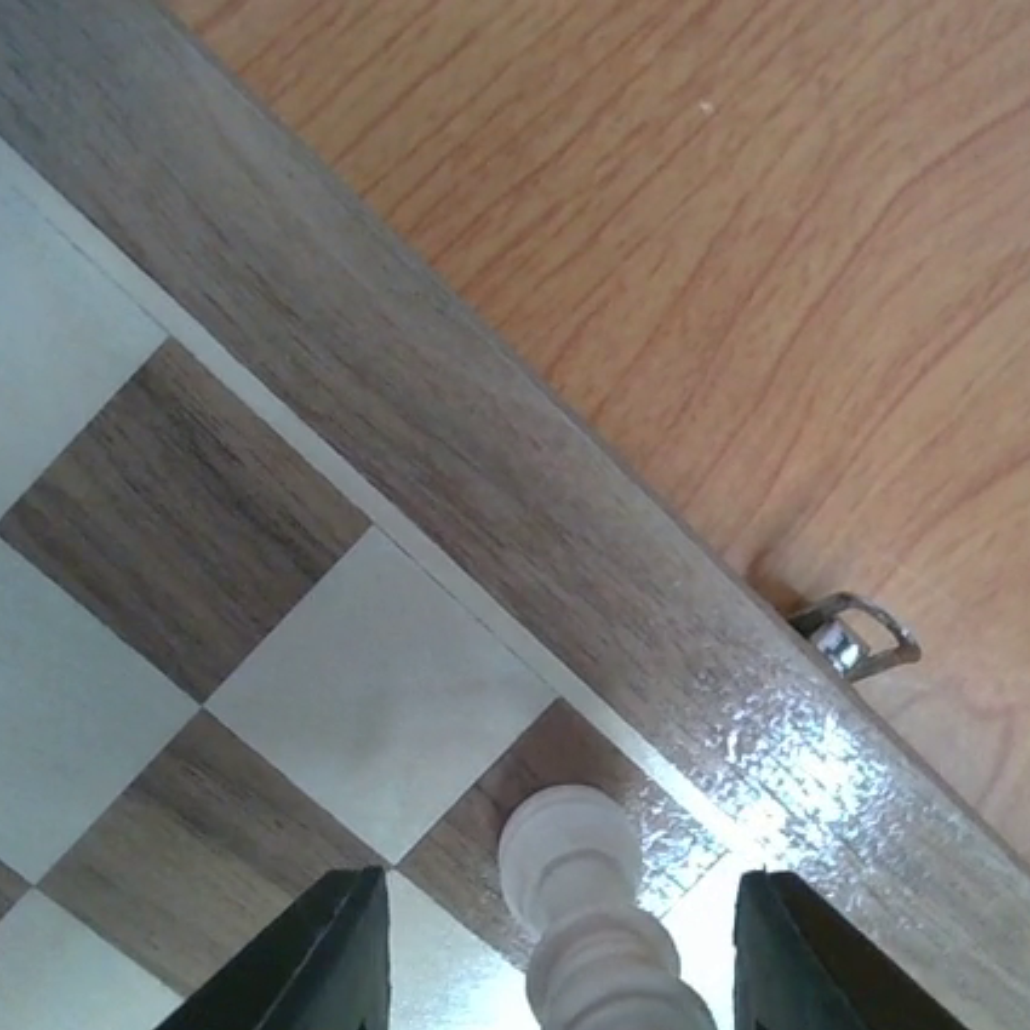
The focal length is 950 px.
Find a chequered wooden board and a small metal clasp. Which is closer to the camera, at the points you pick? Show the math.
Chequered wooden board: pixel (127, 684), depth ≈ 11.0 cm
Small metal clasp: pixel (849, 653), depth ≈ 13.1 cm
Depths: 11.0 < 13.1
Closer to the camera: chequered wooden board
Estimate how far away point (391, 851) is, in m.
0.117
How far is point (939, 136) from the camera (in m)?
0.136
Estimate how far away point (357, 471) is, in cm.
11.0
